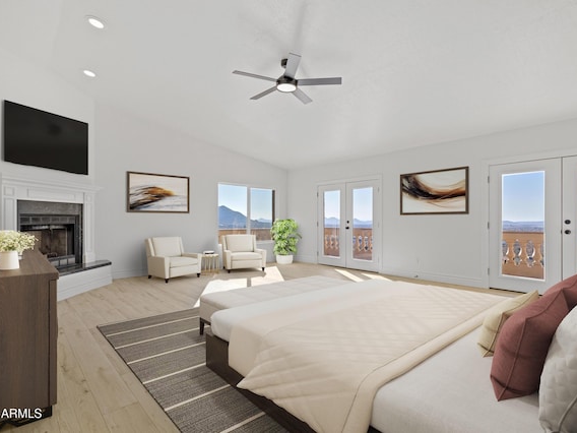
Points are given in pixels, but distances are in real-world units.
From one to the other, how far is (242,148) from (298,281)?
456cm

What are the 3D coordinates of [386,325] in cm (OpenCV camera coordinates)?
(57, 63, 184)

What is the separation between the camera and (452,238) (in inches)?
208

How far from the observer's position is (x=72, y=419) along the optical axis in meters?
1.78

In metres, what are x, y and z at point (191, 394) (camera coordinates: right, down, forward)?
(-0.60, 1.10, 1.98)

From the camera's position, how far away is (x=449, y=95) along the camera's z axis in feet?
13.0

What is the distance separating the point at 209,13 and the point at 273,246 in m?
5.71

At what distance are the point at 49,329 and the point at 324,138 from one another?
4.97 metres

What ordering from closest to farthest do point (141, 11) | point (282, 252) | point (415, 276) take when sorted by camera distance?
point (141, 11) → point (415, 276) → point (282, 252)

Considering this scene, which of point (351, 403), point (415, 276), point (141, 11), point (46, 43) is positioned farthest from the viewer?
point (415, 276)

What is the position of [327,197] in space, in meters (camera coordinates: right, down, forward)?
(0.91, -0.44, 7.43)

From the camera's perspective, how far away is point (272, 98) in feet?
15.5

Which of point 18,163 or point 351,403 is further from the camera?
point 18,163

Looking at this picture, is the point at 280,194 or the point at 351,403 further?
the point at 280,194

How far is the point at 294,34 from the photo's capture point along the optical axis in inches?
129

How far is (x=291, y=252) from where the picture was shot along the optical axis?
26.5ft

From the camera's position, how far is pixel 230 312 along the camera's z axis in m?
2.17

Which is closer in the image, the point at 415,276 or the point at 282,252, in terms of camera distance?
the point at 415,276

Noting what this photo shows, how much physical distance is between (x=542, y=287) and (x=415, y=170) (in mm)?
2581

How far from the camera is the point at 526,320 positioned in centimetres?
107

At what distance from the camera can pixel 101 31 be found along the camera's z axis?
144 inches

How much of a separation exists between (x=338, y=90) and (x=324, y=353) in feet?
12.0

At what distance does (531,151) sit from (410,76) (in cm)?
226
